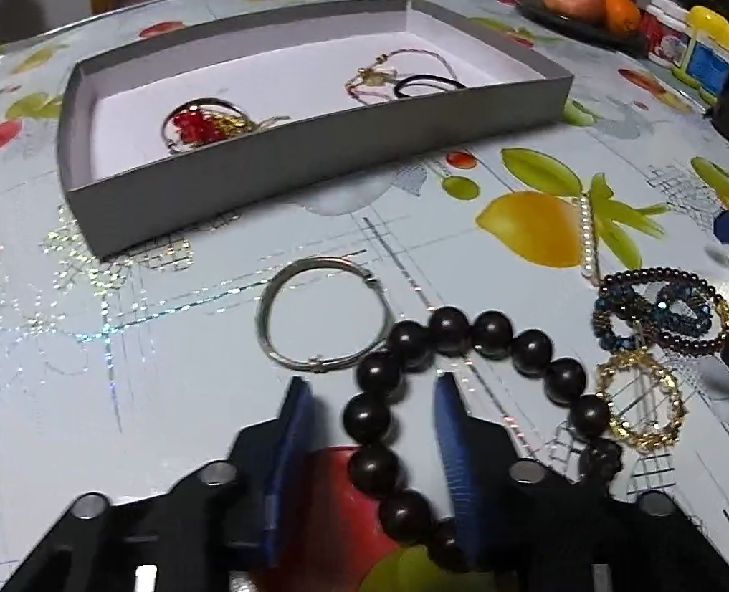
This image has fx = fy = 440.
[request] closer to camera: the grey tray @ x=303, y=152 or pixel x=544, y=1?
[reply] grey tray @ x=303, y=152
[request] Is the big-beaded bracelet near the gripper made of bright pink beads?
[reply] No, its beads are dark, nearly black.
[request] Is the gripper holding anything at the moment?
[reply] No, its jaws are open and nothing is gripped between them.
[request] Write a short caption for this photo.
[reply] Bracelets and a shallow box on a patterned tabletop
[request] How far does the pearl hairpin @ x=589, y=239 lie from the point of view of this shot? [centimeters]
[reply] 18.9
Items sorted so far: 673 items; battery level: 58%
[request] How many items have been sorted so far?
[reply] So far, 673 items have been sorted.
[request] I need to know if the fruit-print tablecloth @ x=17, y=310 is closer than 22 cm to the camera. True or false?
[reply] True
